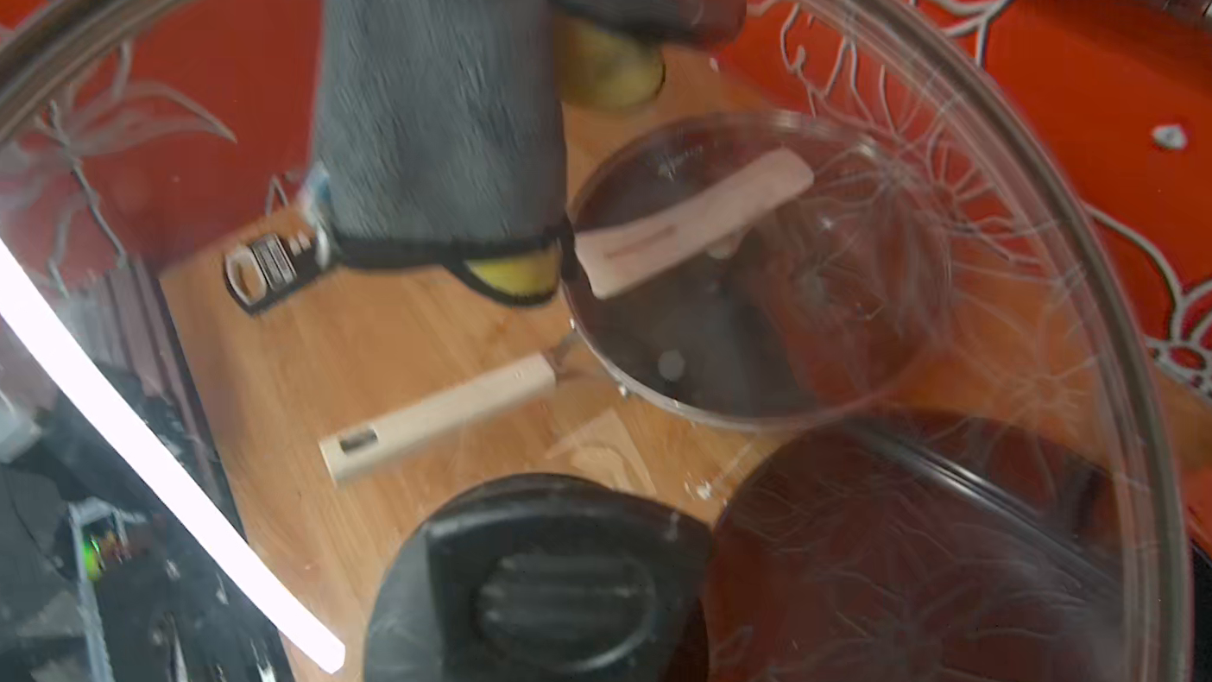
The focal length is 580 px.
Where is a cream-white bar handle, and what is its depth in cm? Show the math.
Position in the image: (362, 447)
Edges: (326, 463), (555, 370)
Size in the image = √((555 − 326)² + (463 − 370)²) = 247 px
Physical size ≈ 16.8 cm
Depth = focal length × physical size / size in the image = 580 × 16.8 / 247 = 39.4 cm
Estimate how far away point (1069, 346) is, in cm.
14.7
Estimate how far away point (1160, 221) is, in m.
0.45
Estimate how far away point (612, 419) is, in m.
0.49
